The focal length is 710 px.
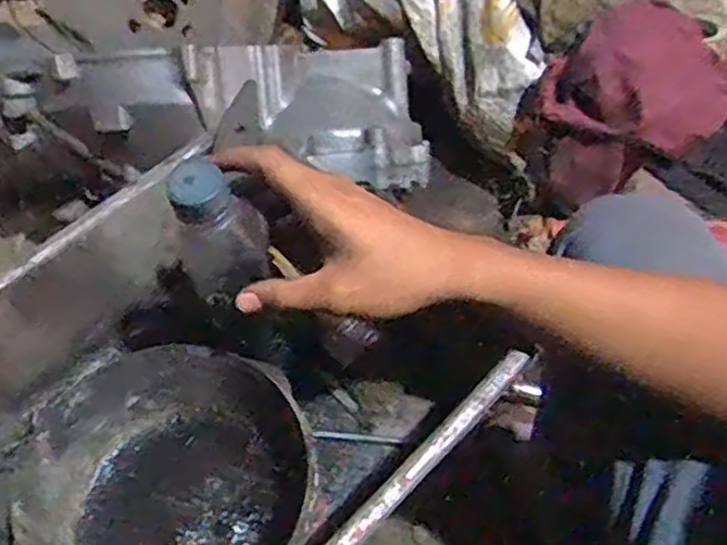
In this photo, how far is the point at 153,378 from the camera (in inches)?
21.95

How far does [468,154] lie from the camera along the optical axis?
1.10 meters

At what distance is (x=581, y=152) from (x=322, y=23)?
1.610 ft

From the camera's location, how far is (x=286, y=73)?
30.14 inches

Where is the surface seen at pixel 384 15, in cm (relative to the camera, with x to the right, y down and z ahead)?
(2.9, -37.8, 108.5)

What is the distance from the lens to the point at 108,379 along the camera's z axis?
55.3 cm

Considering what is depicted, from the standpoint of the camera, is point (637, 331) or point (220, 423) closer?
point (637, 331)

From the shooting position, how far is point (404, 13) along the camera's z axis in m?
1.06

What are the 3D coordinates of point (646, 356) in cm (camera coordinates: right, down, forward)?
(16.5, 5.0, 42.5)

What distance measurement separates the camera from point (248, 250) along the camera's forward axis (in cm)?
42.4

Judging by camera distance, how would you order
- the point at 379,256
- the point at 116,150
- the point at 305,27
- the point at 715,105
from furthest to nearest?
the point at 305,27 > the point at 715,105 > the point at 116,150 > the point at 379,256

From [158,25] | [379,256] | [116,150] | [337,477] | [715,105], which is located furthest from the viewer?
[158,25]

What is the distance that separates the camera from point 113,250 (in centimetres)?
55.8

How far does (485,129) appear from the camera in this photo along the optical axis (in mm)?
1055

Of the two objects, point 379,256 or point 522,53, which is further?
point 522,53

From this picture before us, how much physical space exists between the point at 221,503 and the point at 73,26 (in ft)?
2.77

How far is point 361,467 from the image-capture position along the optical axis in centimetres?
53.3

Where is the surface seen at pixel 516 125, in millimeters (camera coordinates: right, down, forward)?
(211, -202, 1015)

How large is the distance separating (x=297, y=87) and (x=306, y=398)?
0.36 metres

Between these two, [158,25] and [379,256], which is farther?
[158,25]

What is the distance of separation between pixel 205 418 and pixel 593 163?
663 millimetres

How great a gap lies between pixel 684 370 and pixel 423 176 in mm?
417

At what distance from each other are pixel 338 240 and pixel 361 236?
14mm
